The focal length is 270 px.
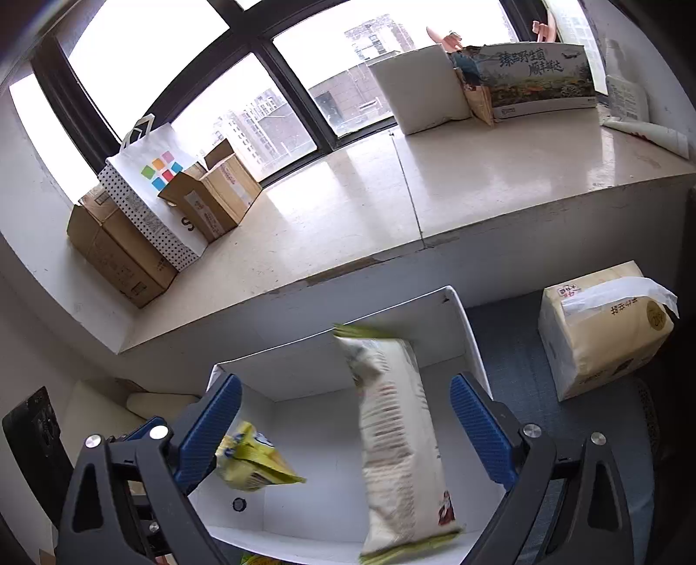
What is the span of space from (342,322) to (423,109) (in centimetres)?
45.8

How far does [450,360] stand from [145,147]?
2.858 ft

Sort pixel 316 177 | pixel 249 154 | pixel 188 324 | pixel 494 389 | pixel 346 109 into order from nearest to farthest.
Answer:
pixel 494 389 < pixel 188 324 < pixel 316 177 < pixel 346 109 < pixel 249 154

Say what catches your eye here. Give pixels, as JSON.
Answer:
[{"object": "tissue pack", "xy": [605, 335]}, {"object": "long white snack pack", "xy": [396, 430]}]

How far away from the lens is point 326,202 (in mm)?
427

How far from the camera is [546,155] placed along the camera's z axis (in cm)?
23.6

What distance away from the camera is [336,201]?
0.410 m

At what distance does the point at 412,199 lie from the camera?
0.306 metres

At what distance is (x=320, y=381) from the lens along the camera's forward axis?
1.022 feet

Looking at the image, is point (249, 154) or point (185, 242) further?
point (249, 154)

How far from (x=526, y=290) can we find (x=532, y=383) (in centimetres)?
12.0

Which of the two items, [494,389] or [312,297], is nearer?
[494,389]

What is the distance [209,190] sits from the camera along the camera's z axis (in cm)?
55.0

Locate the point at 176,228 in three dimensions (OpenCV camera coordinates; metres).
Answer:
(-0.437, -0.189, 0.583)

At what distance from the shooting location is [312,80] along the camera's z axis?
0.546 m

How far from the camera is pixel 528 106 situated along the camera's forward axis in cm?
31.5

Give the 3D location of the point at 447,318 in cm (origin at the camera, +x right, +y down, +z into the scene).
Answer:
(9.3, 1.6, 22.8)

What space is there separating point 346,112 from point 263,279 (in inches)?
22.90
